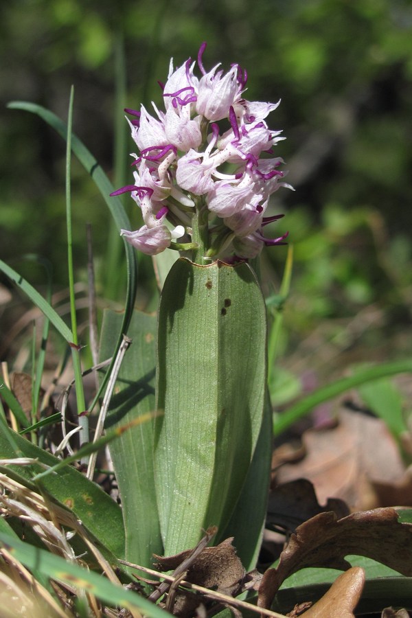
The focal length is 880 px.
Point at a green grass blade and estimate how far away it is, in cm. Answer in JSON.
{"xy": [71, 292], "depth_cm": 24.4}
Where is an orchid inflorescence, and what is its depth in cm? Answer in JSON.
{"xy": [204, 167], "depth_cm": 21.3}
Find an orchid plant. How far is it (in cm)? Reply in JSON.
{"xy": [206, 299], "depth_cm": 21.5}
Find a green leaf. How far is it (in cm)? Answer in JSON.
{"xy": [206, 396], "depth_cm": 21.9}
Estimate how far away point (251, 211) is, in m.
0.21
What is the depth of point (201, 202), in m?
0.22
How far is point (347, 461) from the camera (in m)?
0.36
